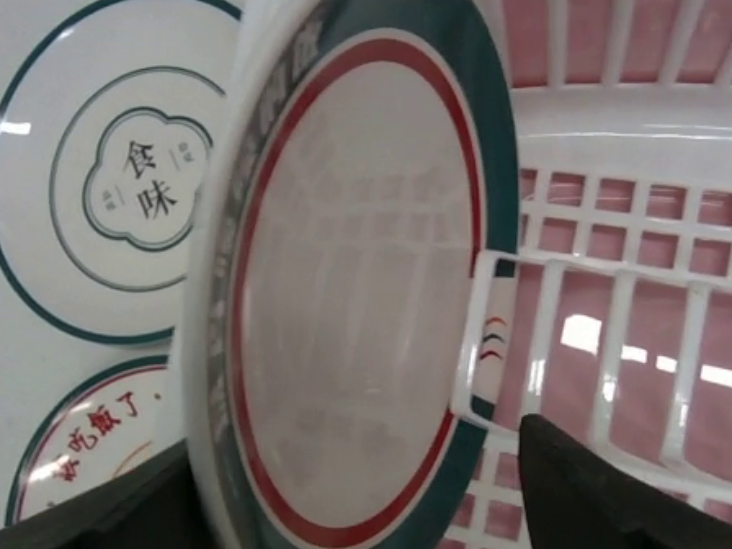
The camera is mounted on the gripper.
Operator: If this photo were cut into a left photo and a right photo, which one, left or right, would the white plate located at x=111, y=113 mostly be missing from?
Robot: right
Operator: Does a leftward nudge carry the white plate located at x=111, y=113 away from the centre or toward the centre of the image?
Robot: away from the centre
